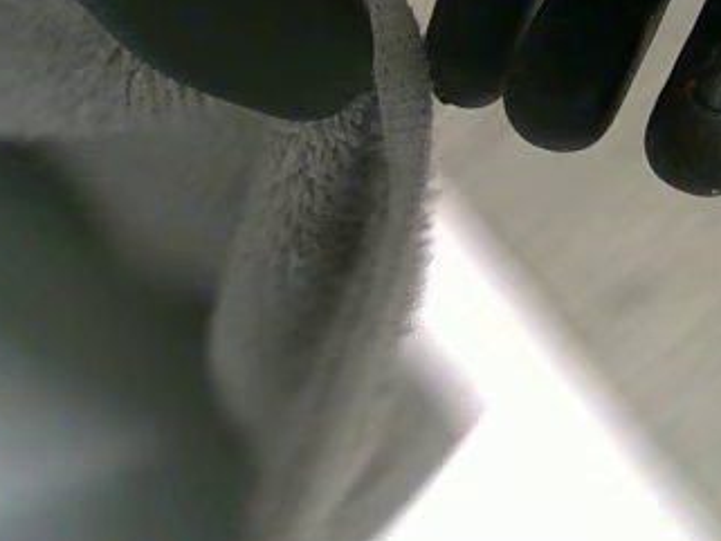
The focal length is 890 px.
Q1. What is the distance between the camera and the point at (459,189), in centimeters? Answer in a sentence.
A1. From the viewpoint of this photo, the point at (459,189) is 72.6cm away.

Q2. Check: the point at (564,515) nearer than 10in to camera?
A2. no

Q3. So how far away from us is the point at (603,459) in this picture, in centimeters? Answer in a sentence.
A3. Along the camera's viewing axis, the point at (603,459) is 59.9cm out.

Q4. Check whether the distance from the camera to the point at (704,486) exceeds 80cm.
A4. no

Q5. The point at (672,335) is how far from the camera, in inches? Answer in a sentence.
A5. Relative to the camera, the point at (672,335) sits at a depth of 25.6in.

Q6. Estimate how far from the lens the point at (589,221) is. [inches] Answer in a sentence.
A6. The distance between the lens and the point at (589,221) is 26.4in.

